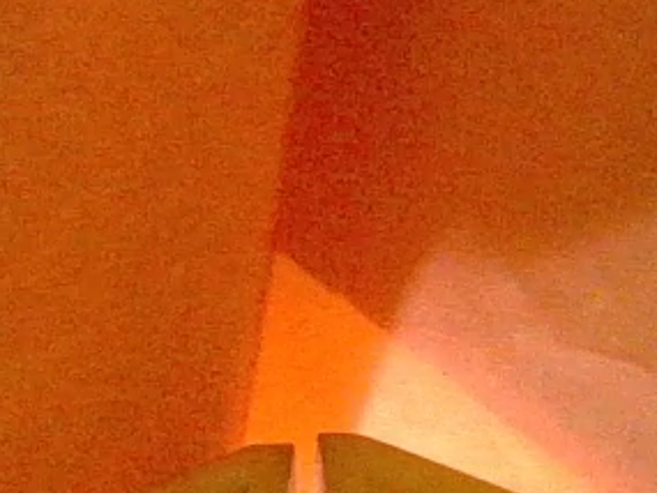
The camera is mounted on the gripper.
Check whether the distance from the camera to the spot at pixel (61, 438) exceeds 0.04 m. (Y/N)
Y
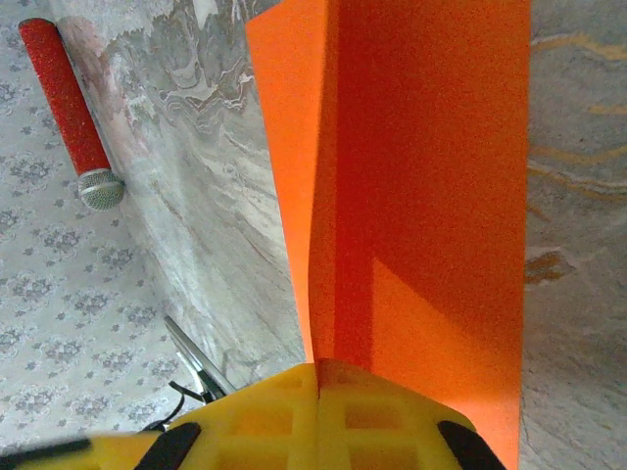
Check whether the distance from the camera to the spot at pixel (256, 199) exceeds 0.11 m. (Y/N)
Y
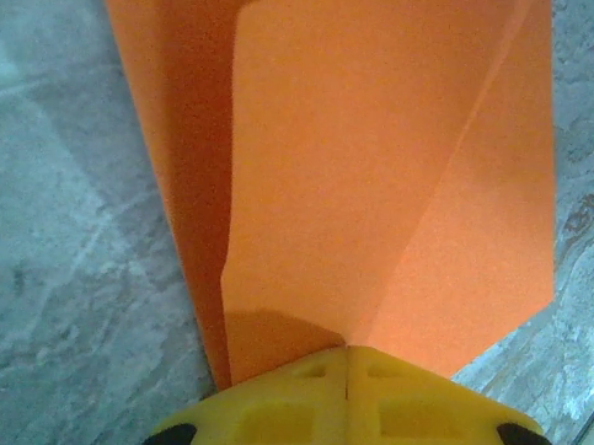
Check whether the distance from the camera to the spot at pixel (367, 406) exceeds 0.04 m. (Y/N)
Y
